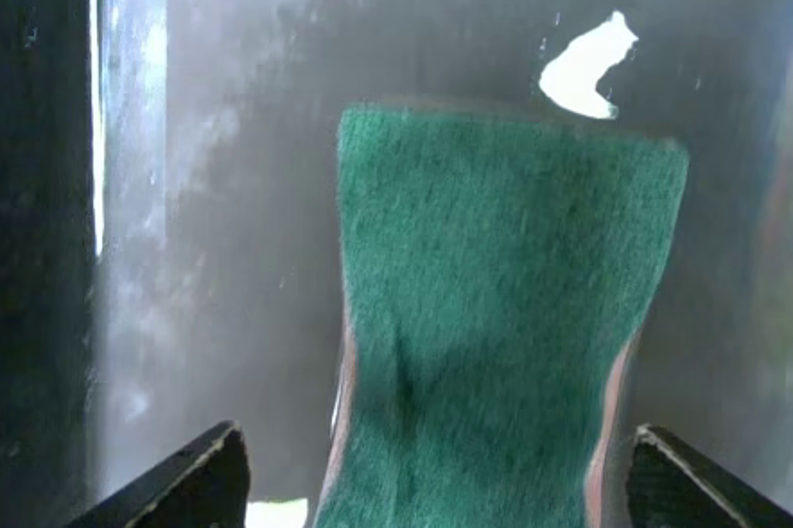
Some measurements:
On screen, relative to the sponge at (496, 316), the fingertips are lower.
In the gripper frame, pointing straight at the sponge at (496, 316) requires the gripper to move up.
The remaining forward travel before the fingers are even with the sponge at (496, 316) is 0.7 cm.
